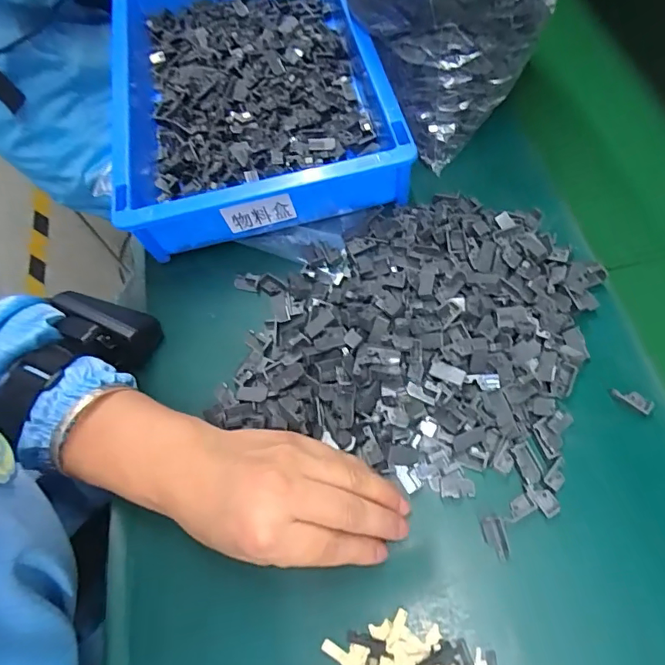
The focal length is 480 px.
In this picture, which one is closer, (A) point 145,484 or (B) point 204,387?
(A) point 145,484

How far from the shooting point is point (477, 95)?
1.195ft

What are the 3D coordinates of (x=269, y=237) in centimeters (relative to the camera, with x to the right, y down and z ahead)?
(-4.9, -7.7, 38.1)

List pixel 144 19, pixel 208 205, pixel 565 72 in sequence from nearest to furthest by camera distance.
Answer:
pixel 208 205
pixel 144 19
pixel 565 72

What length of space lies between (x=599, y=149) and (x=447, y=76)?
456 millimetres

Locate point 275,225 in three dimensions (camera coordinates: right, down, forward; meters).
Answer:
(-0.043, -0.084, 0.371)

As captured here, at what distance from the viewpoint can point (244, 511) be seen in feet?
0.802

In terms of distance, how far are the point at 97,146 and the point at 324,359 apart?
577mm

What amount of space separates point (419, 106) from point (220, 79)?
0.593 feet

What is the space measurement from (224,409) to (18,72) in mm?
623

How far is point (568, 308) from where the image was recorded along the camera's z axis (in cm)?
31.2

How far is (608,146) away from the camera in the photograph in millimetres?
674

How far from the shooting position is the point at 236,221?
0.356 m

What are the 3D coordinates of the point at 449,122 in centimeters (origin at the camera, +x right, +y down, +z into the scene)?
(9.5, -17.1, 37.4)

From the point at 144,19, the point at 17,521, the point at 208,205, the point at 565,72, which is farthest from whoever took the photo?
the point at 565,72

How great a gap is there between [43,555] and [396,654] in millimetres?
182

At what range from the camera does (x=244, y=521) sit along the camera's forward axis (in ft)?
0.798

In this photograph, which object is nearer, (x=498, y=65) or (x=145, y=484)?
(x=145, y=484)

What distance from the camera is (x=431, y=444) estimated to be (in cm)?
30.0

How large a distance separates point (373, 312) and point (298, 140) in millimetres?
166

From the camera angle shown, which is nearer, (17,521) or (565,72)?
(17,521)

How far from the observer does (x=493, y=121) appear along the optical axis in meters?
0.566

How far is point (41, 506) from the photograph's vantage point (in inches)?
9.88
